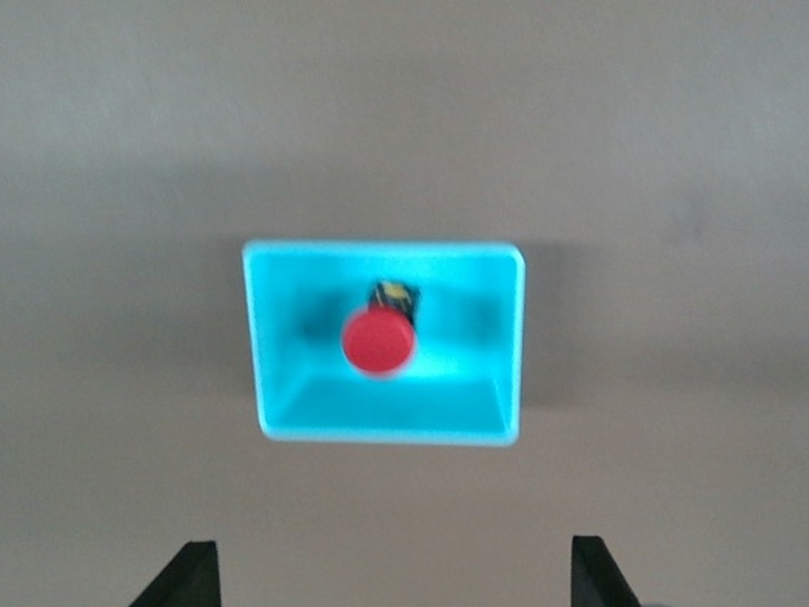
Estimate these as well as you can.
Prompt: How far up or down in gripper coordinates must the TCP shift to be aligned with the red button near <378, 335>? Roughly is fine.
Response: The TCP, moving up or down in the gripper frame to center on the red button near <378, 335>, needs to go 2 in up.

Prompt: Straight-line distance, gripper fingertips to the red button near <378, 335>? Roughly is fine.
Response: The separation between the fingertips and the red button near <378, 335> measures 6 in.

